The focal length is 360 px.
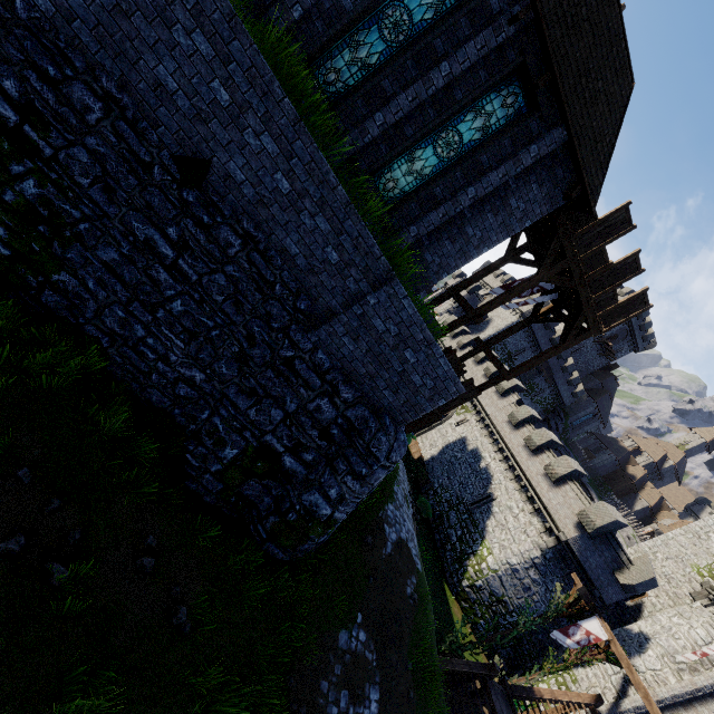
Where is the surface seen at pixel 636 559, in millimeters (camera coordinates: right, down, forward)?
(16733, 12124, 21375)

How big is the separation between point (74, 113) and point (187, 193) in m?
1.81

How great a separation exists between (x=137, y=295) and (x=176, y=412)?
8.32ft

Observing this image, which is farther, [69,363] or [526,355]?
[526,355]

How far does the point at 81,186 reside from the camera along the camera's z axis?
5.80 m

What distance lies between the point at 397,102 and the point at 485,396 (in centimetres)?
3014

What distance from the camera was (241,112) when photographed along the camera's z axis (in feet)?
18.7

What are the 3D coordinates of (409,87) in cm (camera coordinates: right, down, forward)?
(135, -687, 911)

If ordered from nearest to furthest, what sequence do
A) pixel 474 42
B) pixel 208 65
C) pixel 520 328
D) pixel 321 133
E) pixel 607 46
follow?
pixel 208 65 → pixel 321 133 → pixel 474 42 → pixel 607 46 → pixel 520 328

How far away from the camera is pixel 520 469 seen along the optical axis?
1091 inches

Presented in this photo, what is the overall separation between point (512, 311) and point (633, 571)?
1503 inches

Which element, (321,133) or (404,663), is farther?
(404,663)

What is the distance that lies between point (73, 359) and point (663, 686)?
30561mm

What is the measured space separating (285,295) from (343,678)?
9656 mm

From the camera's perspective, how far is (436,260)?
11.8 m

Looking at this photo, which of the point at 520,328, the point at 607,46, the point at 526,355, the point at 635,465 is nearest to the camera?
the point at 607,46

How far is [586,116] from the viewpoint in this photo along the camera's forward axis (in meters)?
10.0

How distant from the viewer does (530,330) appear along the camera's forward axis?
5200 centimetres

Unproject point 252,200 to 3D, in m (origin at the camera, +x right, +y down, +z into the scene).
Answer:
(-1.85, -2.78, 6.33)

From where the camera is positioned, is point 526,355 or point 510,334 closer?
point 510,334

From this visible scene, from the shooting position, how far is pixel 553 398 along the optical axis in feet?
194

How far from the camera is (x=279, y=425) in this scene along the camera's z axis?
8.21 metres

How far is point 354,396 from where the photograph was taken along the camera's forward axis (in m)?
8.37
